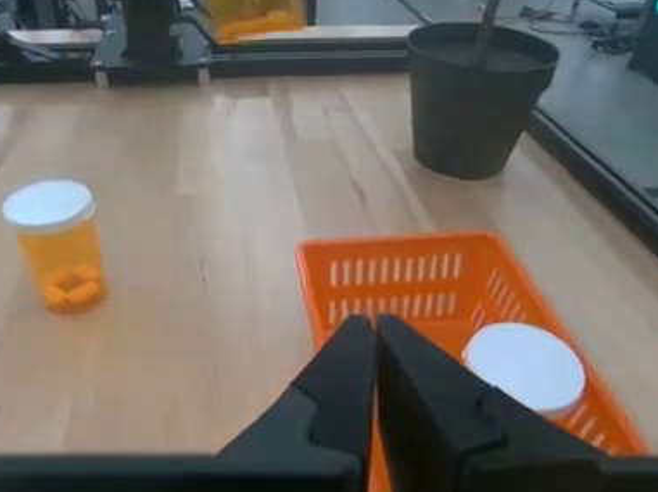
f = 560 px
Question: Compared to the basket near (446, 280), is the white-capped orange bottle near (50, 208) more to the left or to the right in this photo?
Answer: left

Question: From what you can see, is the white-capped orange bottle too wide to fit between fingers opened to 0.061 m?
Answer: no

